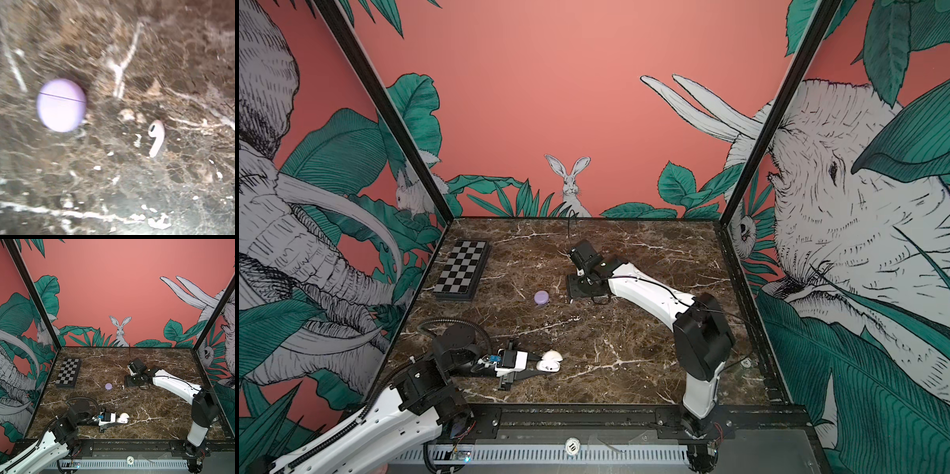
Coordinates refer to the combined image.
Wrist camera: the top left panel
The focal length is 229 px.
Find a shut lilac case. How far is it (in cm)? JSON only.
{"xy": [61, 104], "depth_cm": 22.1}
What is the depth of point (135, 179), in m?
0.22
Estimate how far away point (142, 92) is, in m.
0.22
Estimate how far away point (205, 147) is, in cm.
20.6
